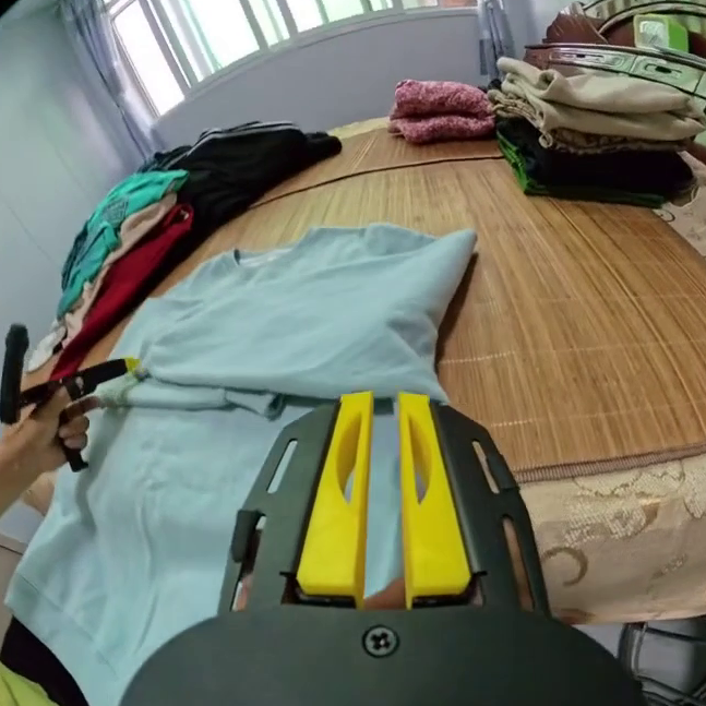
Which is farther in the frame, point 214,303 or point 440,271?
point 214,303

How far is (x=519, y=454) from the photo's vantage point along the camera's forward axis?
0.219 m

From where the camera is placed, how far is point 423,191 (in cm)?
62.7

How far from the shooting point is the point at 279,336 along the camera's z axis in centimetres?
41.5

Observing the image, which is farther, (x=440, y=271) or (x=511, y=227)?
(x=511, y=227)

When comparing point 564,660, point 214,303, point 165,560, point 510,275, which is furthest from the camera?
point 214,303

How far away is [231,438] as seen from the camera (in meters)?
0.329

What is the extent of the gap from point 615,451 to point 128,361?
0.696 metres

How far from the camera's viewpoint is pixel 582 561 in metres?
0.158

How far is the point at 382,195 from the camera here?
66.6 centimetres

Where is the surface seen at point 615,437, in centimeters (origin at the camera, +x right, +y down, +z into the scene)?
(22.9, 6.4, 19.5)

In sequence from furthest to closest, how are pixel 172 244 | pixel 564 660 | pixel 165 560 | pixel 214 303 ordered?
pixel 172 244, pixel 214 303, pixel 165 560, pixel 564 660

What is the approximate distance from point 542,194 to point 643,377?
0.458 m

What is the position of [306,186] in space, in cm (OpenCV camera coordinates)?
(-15.1, -51.6, 88.3)

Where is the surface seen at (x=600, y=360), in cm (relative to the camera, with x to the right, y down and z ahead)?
(25.2, -0.3, 24.9)

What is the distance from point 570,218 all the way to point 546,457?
1.499 ft

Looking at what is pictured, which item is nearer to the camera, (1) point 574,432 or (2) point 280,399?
(1) point 574,432

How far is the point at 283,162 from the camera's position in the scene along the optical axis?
991mm

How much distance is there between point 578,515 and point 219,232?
1.047m

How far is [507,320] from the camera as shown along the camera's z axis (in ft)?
1.052

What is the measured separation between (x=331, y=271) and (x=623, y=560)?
0.516 meters

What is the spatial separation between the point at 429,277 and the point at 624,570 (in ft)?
1.212

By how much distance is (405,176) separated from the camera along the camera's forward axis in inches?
28.37
